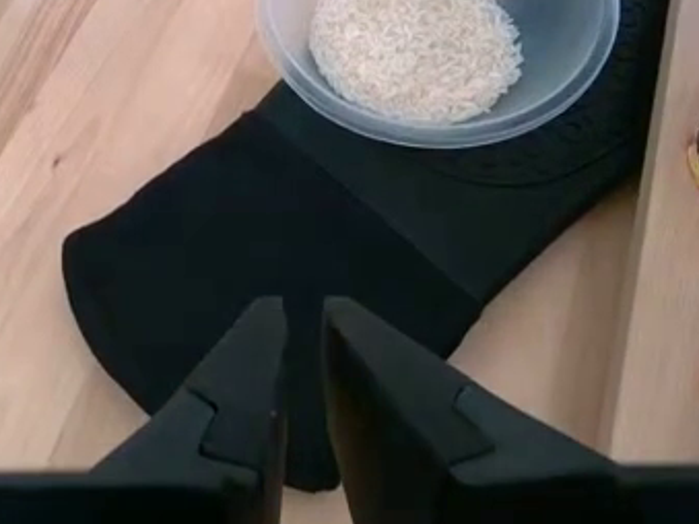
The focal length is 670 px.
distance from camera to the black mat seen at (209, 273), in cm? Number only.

28

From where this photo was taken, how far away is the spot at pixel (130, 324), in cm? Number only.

27

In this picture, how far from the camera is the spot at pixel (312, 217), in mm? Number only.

302

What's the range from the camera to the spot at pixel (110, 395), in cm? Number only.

28

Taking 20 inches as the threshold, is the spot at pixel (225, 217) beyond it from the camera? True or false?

false

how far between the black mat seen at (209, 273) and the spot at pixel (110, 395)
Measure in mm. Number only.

68

